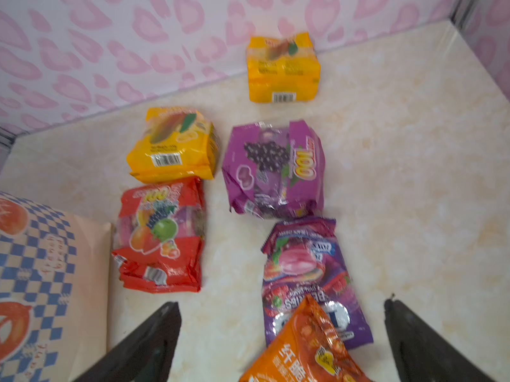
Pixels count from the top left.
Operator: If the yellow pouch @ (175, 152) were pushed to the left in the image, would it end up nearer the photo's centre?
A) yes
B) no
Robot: B) no
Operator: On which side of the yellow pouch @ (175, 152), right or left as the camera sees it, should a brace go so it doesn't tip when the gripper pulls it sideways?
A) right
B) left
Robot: A) right
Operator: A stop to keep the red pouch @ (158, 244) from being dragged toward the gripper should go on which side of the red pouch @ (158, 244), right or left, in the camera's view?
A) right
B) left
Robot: A) right
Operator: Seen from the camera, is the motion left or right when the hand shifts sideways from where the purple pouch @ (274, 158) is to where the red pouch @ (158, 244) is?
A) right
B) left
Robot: B) left
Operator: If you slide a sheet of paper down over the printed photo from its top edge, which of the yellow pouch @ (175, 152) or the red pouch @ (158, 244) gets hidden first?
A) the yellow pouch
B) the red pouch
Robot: A) the yellow pouch
